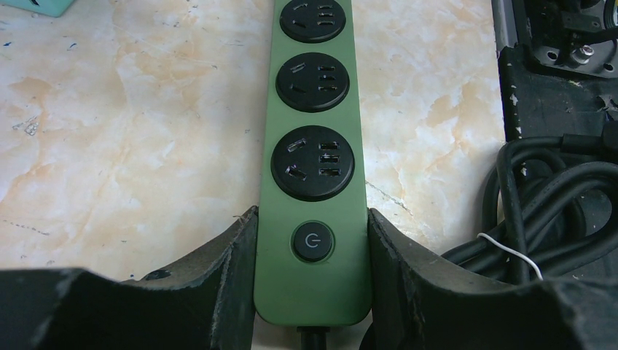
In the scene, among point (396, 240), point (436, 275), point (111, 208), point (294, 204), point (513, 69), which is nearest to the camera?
point (436, 275)

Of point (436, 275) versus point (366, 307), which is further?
point (366, 307)

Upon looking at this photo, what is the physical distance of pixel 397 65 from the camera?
21.2 cm

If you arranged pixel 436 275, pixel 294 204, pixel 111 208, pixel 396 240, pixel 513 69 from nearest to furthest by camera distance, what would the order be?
pixel 436 275, pixel 396 240, pixel 294 204, pixel 111 208, pixel 513 69

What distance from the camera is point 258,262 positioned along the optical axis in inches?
4.73

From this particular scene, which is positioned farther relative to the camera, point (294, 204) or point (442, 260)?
point (294, 204)

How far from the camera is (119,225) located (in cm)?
14.8

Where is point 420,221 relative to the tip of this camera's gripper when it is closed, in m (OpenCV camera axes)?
(0.057, 0.005, 0.019)

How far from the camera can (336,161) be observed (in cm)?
13.7

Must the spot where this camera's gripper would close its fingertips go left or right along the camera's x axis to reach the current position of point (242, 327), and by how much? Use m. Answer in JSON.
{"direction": "left", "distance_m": 0.025}

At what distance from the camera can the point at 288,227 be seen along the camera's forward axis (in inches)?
4.96

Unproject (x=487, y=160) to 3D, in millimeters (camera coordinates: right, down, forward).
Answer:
(105, -9, 189)

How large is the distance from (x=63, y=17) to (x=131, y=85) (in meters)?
0.071

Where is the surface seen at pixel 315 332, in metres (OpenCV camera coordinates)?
(0.000, 0.059, 0.116)

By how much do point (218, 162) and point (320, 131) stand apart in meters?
0.061

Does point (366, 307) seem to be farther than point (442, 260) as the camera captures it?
Yes

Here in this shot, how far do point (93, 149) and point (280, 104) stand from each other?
0.101 meters

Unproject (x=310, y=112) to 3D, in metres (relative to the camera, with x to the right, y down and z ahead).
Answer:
(-0.002, -0.030, 0.149)

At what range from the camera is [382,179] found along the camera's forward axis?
175mm

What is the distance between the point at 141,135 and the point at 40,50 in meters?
0.086

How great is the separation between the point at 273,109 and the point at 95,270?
109mm

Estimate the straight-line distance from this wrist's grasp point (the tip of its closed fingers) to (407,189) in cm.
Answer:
5.9

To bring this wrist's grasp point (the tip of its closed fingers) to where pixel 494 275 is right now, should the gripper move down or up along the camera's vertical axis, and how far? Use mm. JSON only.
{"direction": "down", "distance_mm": 25}

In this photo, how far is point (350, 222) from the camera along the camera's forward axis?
12.8cm

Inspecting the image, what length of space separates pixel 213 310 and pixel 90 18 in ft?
0.699

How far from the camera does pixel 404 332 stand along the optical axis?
0.086 metres

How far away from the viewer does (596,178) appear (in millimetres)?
161
